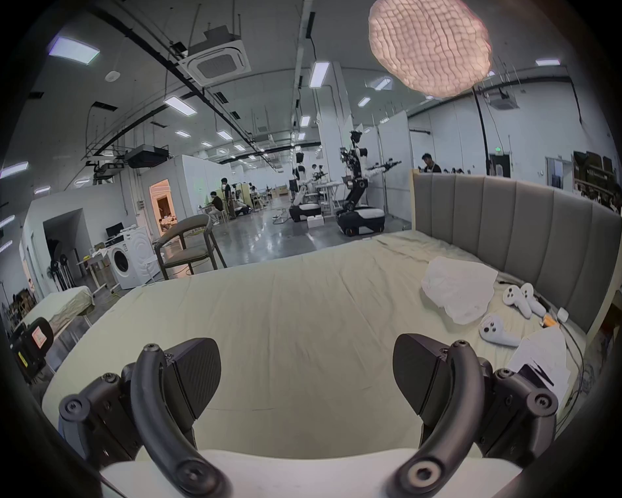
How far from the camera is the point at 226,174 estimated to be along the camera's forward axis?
6849 millimetres

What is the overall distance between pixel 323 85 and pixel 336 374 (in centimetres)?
706.5

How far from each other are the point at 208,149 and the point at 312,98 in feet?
15.892

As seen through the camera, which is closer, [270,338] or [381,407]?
[381,407]

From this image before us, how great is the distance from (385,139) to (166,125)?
25.179 ft

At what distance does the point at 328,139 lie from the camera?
5338 mm

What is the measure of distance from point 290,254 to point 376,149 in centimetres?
260.6

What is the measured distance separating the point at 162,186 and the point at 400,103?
35.204 feet

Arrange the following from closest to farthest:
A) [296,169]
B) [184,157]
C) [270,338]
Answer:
[270,338] → [296,169] → [184,157]

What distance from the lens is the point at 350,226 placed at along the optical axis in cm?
256.6

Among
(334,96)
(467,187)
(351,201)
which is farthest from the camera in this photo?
(334,96)

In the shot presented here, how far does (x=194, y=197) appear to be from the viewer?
239.18 inches

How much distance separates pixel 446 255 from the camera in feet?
2.242

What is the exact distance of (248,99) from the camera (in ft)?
17.420

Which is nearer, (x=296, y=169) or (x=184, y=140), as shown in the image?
(x=296, y=169)

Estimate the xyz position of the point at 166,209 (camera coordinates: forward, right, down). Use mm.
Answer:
(5971, -5803, -1619)

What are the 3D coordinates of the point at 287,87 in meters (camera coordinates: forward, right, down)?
(4.996, -0.835, -5.746)

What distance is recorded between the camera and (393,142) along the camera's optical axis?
2.512m

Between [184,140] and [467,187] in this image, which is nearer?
[467,187]

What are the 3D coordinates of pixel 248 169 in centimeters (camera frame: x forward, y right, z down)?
(703.9, -257.8, -330.5)

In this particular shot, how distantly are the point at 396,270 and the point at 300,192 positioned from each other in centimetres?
361.9

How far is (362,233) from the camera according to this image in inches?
102.77

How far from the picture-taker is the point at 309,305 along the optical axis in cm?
57.6
